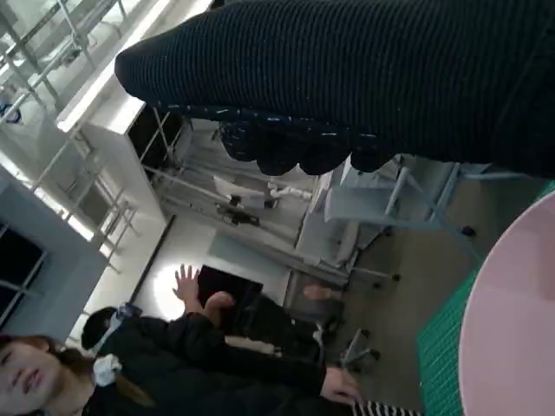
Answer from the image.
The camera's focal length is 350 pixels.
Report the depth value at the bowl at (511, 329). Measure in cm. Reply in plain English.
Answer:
I'd say 29.0 centimetres.
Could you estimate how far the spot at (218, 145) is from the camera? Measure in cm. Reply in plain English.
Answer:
I'd say 491.8 centimetres.
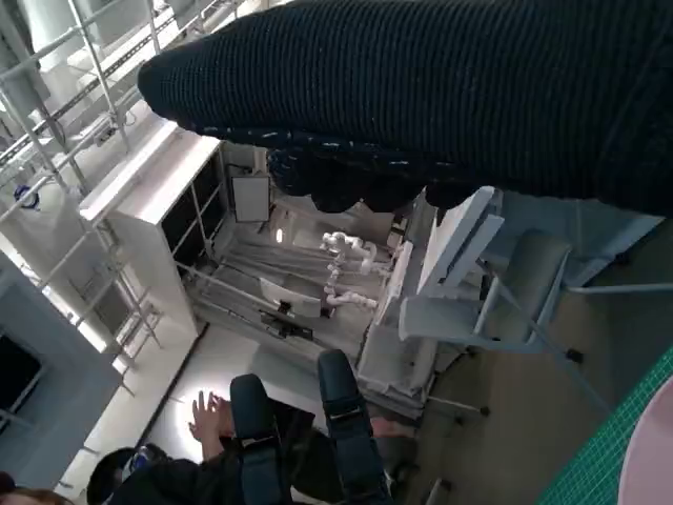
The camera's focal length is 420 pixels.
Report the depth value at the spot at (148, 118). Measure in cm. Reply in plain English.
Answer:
I'd say 318.1 centimetres.
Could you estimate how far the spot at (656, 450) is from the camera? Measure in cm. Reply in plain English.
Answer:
I'd say 28.8 centimetres.
